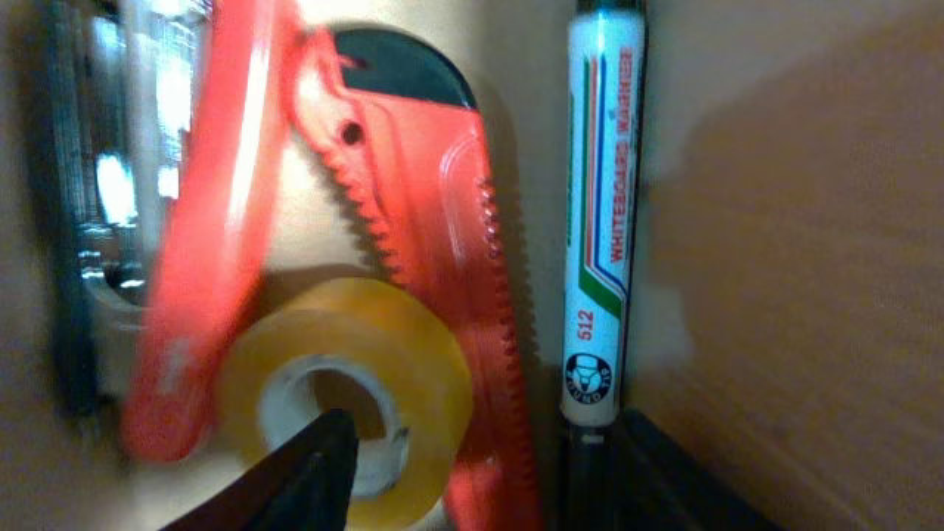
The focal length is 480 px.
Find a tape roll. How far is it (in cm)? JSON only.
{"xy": [356, 331], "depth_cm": 9.4}
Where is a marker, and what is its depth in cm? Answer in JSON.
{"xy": [608, 27], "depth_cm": 9.6}
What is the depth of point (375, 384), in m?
0.096
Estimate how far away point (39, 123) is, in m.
0.098
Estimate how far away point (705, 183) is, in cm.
8.6
